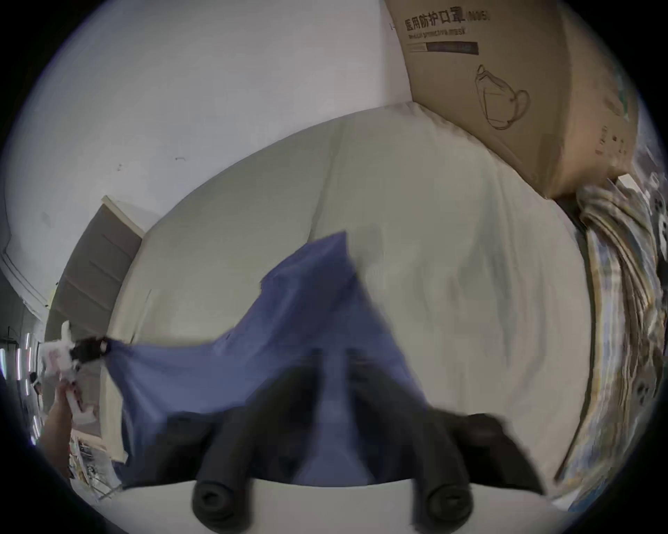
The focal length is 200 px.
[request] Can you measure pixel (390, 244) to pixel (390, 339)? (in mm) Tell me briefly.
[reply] Just about 107 mm.
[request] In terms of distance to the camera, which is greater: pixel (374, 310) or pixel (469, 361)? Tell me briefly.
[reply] Looks like pixel (374, 310).
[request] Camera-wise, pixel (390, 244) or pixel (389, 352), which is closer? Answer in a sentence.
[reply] That would be pixel (389, 352).
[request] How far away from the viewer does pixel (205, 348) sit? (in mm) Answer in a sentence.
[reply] The camera is 211 mm from pixel (205, 348).
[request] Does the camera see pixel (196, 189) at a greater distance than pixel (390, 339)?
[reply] yes
